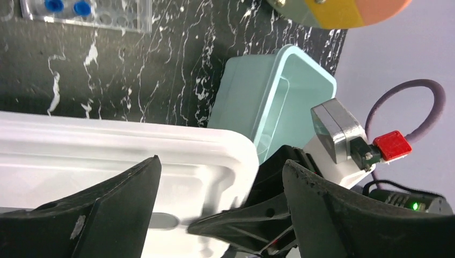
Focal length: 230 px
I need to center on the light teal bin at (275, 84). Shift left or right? For the light teal bin at (275, 84), it's right.
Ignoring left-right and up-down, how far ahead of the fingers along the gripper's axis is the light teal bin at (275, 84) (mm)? Still 185mm.
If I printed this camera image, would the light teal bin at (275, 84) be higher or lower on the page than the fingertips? The light teal bin at (275, 84) is higher in the camera image.
